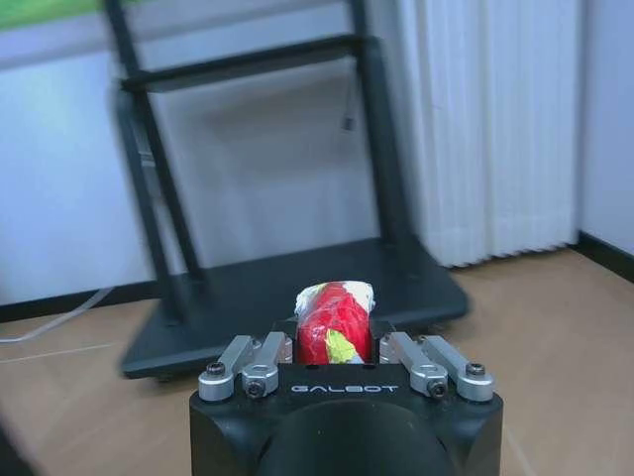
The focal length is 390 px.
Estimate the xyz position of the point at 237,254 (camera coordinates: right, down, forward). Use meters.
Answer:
(-0.225, 0.038, 1.163)

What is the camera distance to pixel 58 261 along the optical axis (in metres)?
1.161

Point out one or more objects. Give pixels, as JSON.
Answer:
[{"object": "red-and-white scrap", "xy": [335, 317]}]

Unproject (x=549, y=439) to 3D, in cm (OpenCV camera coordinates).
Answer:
(33.5, 28.0, 54.5)

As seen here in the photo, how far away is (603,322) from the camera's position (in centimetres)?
74.8

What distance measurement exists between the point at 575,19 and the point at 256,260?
94.8cm

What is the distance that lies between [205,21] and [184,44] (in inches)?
3.01

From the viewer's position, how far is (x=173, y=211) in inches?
38.27

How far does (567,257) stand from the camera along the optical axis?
3.282 ft

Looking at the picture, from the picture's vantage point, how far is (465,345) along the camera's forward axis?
754 millimetres

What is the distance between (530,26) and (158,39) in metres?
0.866

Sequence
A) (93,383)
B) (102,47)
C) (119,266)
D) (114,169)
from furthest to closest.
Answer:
(119,266) > (114,169) > (102,47) > (93,383)

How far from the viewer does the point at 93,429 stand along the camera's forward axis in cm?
71.2

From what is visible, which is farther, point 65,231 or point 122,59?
point 65,231

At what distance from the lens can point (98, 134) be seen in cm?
103.7

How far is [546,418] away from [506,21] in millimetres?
785

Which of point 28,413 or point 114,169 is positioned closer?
point 28,413

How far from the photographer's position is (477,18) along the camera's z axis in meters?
0.830
